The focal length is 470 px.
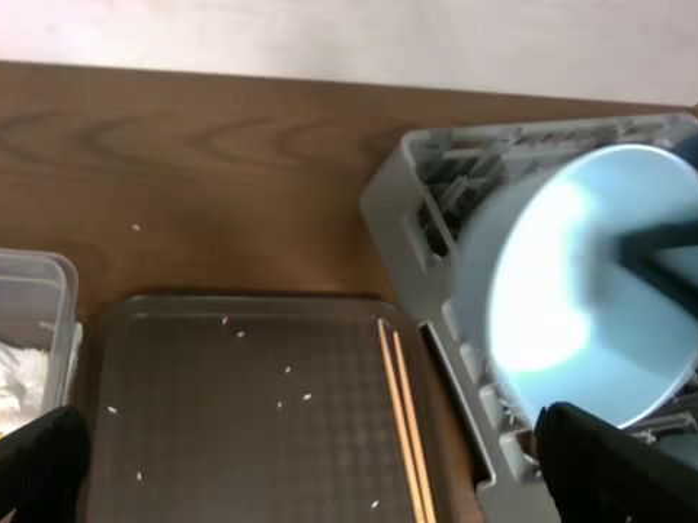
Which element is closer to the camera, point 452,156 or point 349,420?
point 349,420

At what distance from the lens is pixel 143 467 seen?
344 millimetres

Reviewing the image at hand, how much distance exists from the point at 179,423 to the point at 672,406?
0.503m

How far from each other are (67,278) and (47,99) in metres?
0.273

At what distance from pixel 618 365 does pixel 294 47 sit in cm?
47.5

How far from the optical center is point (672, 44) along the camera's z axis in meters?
0.723

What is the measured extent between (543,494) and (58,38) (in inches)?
23.92

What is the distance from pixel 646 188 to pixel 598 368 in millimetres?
91

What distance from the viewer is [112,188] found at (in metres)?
0.441

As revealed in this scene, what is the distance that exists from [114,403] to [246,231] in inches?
7.82

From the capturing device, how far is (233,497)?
35.7 centimetres

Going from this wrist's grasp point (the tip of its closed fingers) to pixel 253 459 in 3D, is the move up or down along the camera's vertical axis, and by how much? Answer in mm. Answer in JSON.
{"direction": "down", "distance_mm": 126}

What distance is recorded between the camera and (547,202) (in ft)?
0.779

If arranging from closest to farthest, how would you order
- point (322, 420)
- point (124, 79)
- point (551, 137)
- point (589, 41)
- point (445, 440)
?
point (322, 420) → point (445, 440) → point (124, 79) → point (551, 137) → point (589, 41)

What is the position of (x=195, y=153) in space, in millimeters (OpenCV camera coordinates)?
(-164, -115, 492)

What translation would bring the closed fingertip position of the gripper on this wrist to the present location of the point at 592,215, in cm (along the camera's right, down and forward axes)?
(12.8, -5.6, 14.7)

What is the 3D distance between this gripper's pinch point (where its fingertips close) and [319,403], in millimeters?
332

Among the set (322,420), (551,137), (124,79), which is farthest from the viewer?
(551,137)

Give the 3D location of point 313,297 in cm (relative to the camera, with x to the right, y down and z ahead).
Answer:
(-3.6, 3.5, 46.4)

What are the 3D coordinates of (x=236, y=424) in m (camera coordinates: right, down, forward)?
(-0.093, 0.135, 0.382)

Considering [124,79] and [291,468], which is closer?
[291,468]

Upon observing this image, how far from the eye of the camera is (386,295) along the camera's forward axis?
0.493m

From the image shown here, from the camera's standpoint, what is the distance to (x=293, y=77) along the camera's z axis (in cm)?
59.1

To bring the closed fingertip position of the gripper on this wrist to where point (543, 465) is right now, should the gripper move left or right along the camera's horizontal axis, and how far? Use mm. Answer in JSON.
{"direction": "right", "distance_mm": 47}

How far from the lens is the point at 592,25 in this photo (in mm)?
646

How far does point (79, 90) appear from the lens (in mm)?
478

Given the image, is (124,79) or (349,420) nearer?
(349,420)
